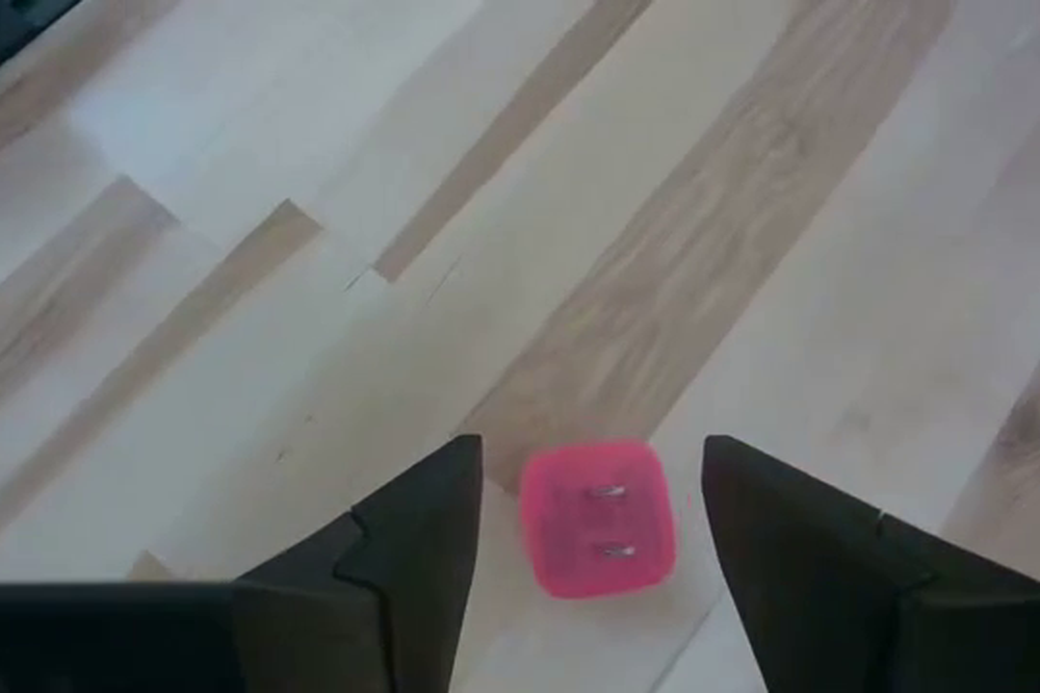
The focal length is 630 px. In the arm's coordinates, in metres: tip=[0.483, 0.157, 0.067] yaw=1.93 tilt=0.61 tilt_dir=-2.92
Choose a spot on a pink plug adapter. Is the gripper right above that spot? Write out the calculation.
Pink plug adapter: at (596, 497)
Going straight down, the gripper lands at: (564, 469)
Offset right in the image ≈ 0.007 m
Offset up in the image ≈ -0.007 m
Image right, in the arm's axes = (cos(yaw), sin(yaw)) = (cos(1.93), sin(1.93)) = (-0.352, 0.936)
Image up, in the arm's axes = (-sin(yaw), cos(yaw)) = (-0.936, -0.352)
Move = offset right * image right + offset up * image up = 0.007 * (-0.352, 0.936) + (-0.007) * (-0.936, -0.352) = (0.004, 0.009) m
Target = tip + move = (0.483, 0.157) + (0.004, 0.009) = (0.487, 0.166) m
Length of the move = sqrt(0.004^2 + 0.009^2) = 0.010 m
Lined up (within 0.02 m)? 0.010 < 0.02, so yes
